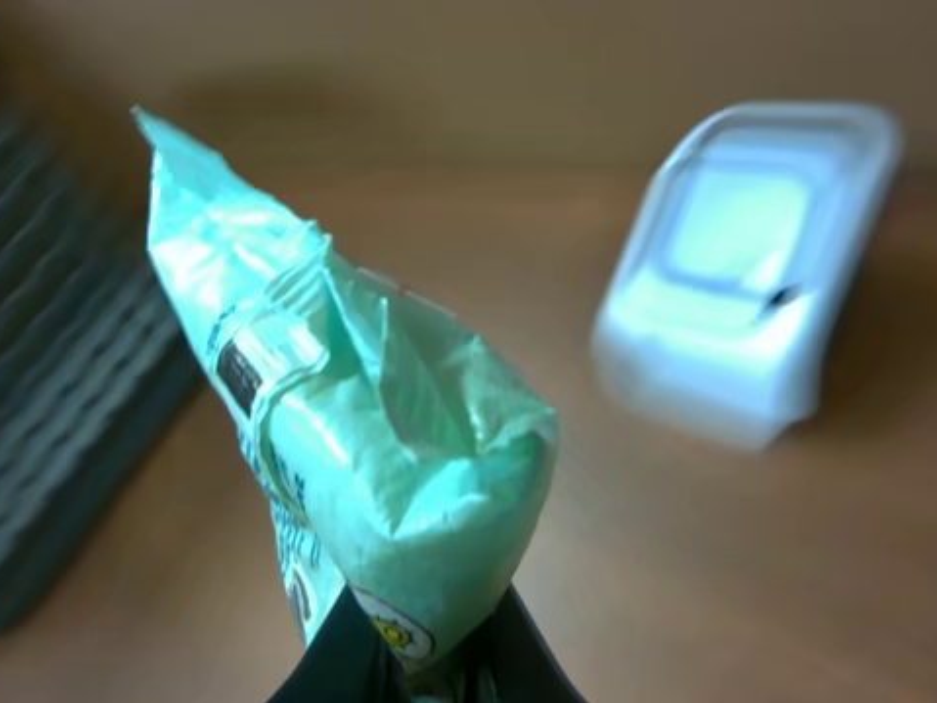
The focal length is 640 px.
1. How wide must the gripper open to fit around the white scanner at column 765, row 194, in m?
0.095 m
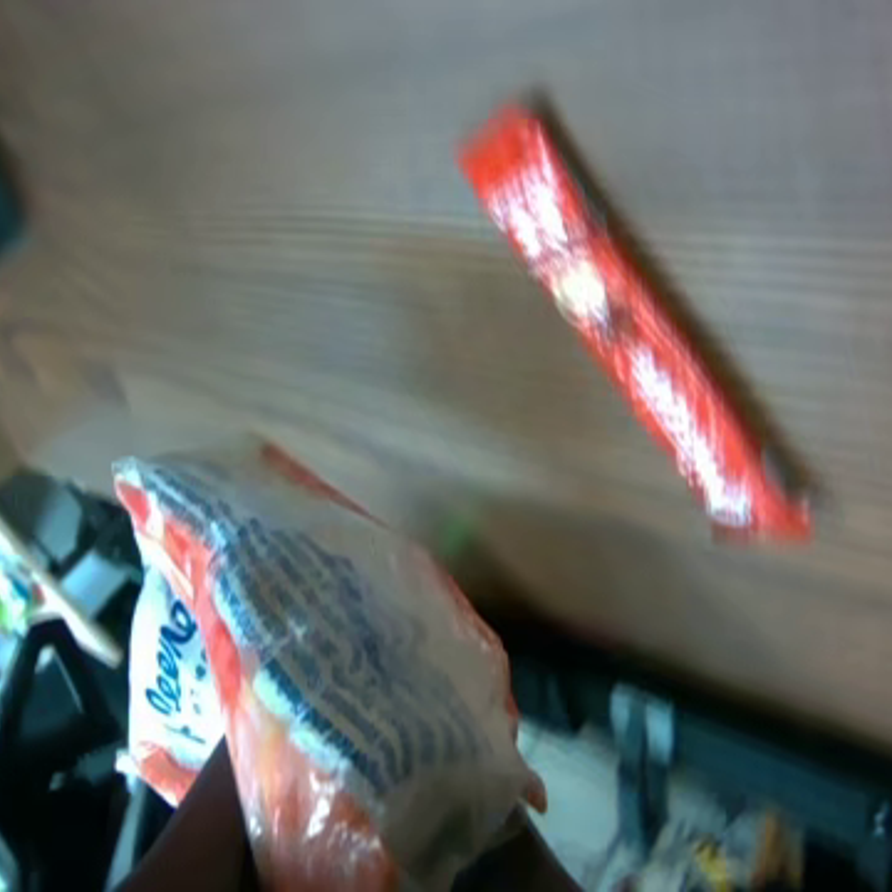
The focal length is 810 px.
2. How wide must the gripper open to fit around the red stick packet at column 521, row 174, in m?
0.025 m
